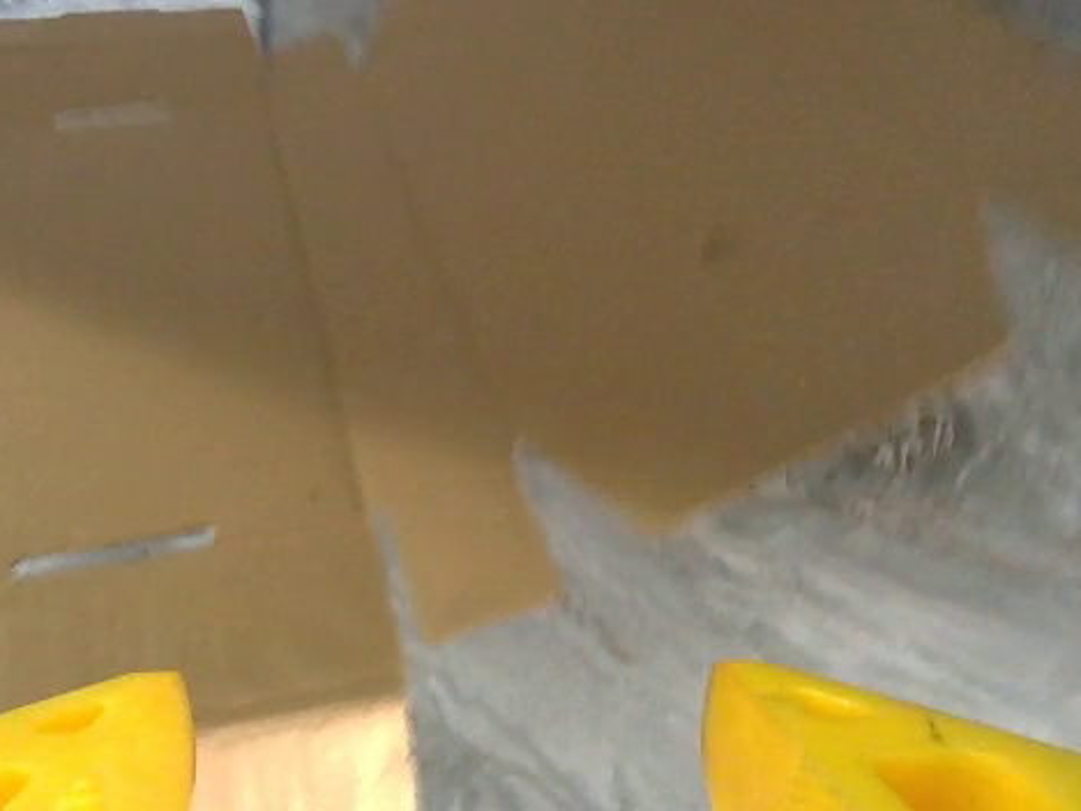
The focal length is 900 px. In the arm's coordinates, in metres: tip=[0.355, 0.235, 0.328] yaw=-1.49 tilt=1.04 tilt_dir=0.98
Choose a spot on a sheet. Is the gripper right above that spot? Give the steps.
Sheet: at (459, 254)
Spot straight below the gripper: right of the picture
Gap right in the picture: about -0.192 m
Gap up in the picture: about 0.112 m
Picture right, in the arm's axes = (cos(yaw), sin(yaw)) = (cos(-1.49), sin(-1.49)) = (0.081, -0.997)
Picture up, in the arm's axes = (-sin(yaw), cos(yaw)) = (0.997, 0.081)
Move = gap right * picture right + gap up * picture up = -0.192 * (0.081, -0.997) + 0.112 * (0.997, 0.081) = (0.096, 0.200) m
Goal = tip + move = (0.355, 0.235) + (0.096, 0.200) = (0.451, 0.435) m
Length of the move = sqrt(0.096^2 + 0.200^2) = 0.222 m
Lined up (within 0.02 m)? 0.222 >= 0.02, so no
